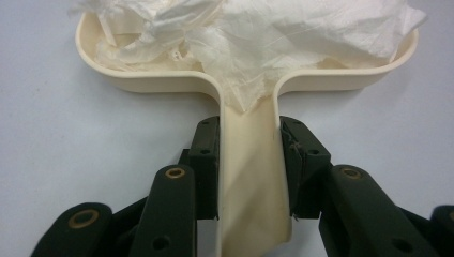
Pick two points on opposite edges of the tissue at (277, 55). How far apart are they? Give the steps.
Real size ≈ 13.6 cm
Endpoints: (99, 55), (394, 55)
Size in pixels = 394 - 99 = 295 px
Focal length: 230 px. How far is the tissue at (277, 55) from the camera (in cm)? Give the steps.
Distance = focal length * real size / size in pixels = 230 * 13.6 / 295 = 10.6 cm
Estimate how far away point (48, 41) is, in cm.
16.0
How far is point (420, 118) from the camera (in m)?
0.13
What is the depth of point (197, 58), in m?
0.10
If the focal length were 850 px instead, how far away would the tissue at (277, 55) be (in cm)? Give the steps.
Distance = focal length * real size / size in pixels = 850 * 13.6 / 295 = 39.2 cm
